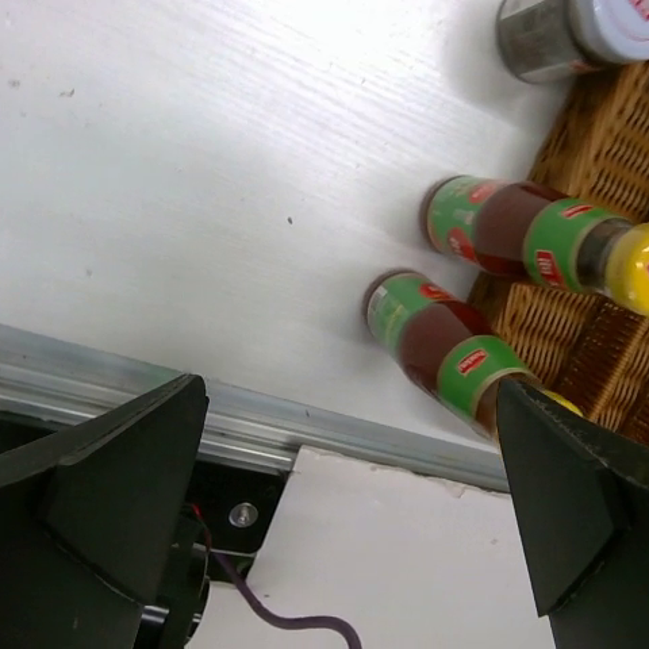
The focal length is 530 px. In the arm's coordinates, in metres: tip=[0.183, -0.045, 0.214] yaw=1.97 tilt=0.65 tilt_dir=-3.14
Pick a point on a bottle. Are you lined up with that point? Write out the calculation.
Bottle: pixel (522, 230)
Where the gripper would land if it went straight down: (269, 266)
Gap right in the image ≈ 0.101 m
Gap up in the image ≈ 0.033 m
Image right, in the arm's axes = (cos(yaw), sin(yaw)) = (cos(1.97), sin(1.97)) = (-0.389, 0.921)
Image up, in the arm's axes = (-sin(yaw), cos(yaw)) = (-0.921, -0.389)
Move = gap right × image right + gap up × image up = 0.101 × (-0.389, 0.921) + 0.033 × (-0.921, -0.389) = (-0.070, 0.080) m
Target = tip + move = (0.183, -0.045) + (-0.070, 0.080) = (0.113, 0.035) m
Length of the move = √((-0.070)² + 0.080²) = 0.106 m
Lined up (within 0.02 m)? 0.106 ≥ 0.02, so no
